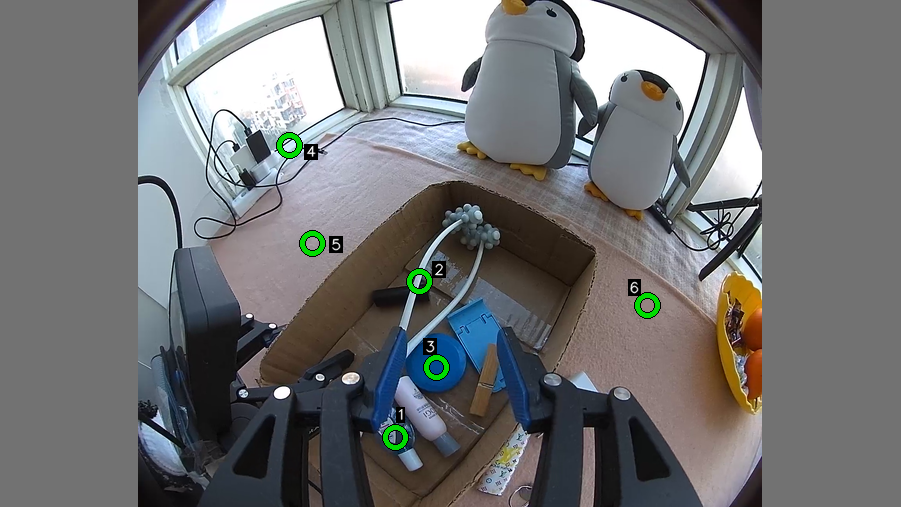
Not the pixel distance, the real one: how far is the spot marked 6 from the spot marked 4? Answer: 72.5 cm
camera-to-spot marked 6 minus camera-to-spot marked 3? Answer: 2.8 cm
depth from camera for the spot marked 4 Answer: 41.6 cm
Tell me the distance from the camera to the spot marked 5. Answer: 27.8 cm
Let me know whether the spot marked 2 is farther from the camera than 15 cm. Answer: yes
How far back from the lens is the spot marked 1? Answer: 14.4 cm
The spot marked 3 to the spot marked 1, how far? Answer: 6.6 cm
